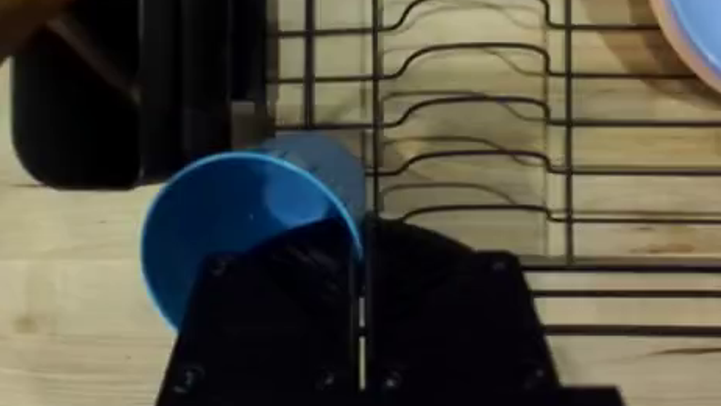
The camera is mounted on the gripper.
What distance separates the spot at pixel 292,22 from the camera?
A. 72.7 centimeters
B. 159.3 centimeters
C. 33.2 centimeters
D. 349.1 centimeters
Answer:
C
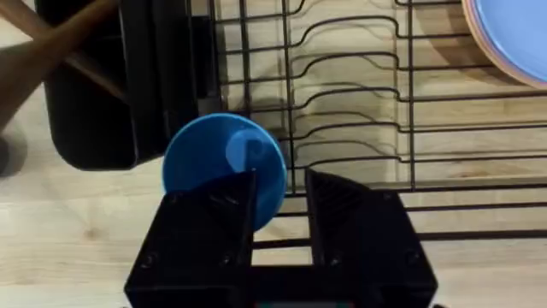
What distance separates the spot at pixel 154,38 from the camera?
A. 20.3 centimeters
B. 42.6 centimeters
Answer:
A
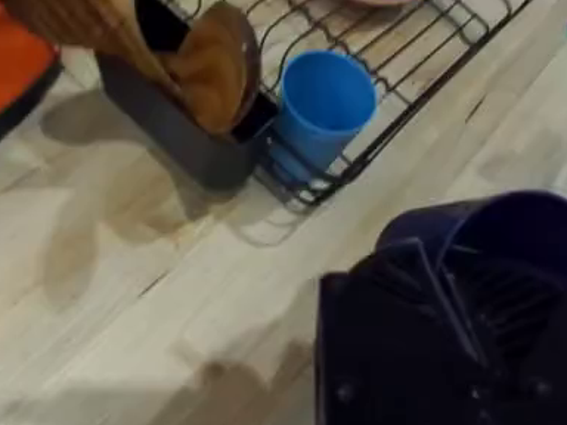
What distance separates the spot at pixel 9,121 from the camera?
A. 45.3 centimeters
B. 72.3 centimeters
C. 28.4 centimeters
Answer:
A
